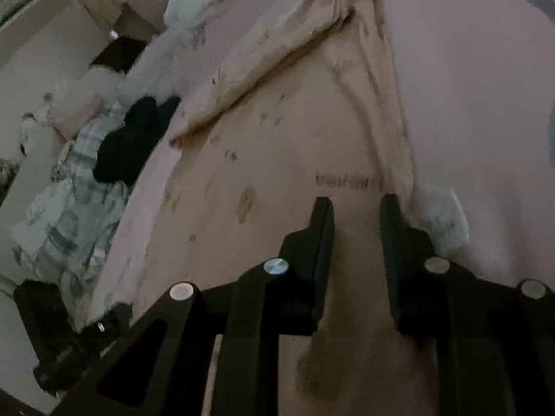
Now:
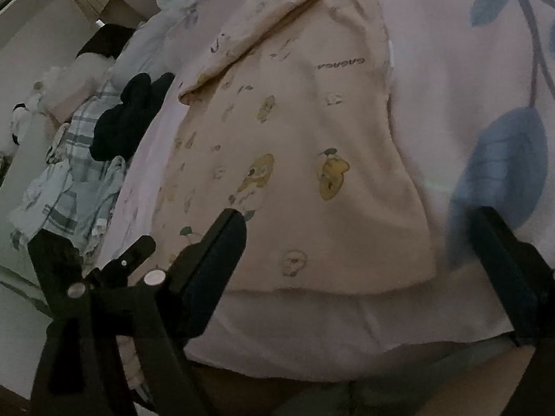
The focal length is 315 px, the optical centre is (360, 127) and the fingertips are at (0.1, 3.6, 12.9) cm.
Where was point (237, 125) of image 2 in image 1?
[216, 212]
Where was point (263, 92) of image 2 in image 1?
[246, 174]
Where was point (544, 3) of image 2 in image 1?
out of view
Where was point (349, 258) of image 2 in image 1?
out of view
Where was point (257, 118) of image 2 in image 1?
[236, 213]
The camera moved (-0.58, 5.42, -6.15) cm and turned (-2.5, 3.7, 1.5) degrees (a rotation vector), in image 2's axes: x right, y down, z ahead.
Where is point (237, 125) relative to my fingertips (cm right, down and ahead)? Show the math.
Match in image 1: (216, 212)
Lens distortion: too large to triangulate
Estimated depth ~ 24.0 cm
Right of the camera ~ -9.9 cm
Down from the camera ~ -0.1 cm
From the fingertips = (right, down, depth) - fingertips = (-9.9, -0.1, 24.0) - (0.1, 3.6, 12.9) = (-10.0, -3.7, 11.1) cm
Between the fingers? no
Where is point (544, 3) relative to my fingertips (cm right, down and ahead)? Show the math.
Match in image 1: out of view, so can't triangulate
Estimated depth ~ 11.6 cm
Right of the camera ~ 8.3 cm
Down from the camera ~ -5.6 cm
From the fingertips = (right, down, depth) - fingertips = (8.3, -5.6, 11.6) - (0.1, 3.6, 12.9) = (8.2, -9.2, -1.3) cm
Between the fingers? no
